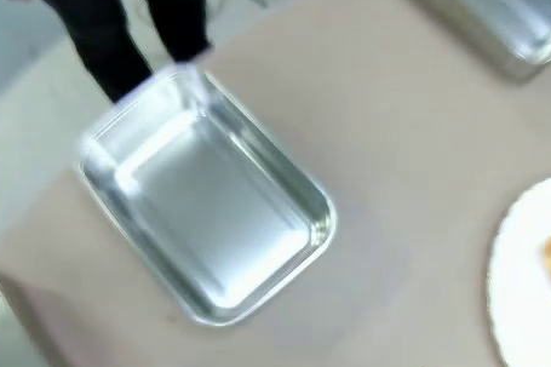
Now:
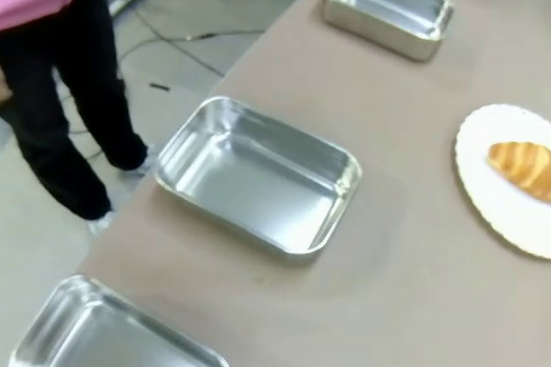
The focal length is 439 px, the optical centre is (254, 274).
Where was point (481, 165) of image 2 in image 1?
[528, 254]
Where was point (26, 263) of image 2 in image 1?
[70, 147]
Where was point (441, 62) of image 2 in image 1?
[541, 89]
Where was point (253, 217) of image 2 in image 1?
[199, 235]
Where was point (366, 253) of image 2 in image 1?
[320, 327]
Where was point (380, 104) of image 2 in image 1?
[431, 125]
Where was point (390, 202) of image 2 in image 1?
[383, 269]
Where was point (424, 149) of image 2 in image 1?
[464, 208]
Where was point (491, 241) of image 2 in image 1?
[494, 364]
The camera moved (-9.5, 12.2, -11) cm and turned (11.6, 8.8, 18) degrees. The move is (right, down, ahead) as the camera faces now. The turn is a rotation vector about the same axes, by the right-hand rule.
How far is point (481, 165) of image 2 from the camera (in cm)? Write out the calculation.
In image 1: (528, 254)
Lens distortion: too large to triangulate
Estimated depth ≈ 47.4 cm
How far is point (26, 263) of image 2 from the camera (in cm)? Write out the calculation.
In image 1: (70, 147)
Lens distortion: too large to triangulate
Estimated depth ≈ 141.0 cm
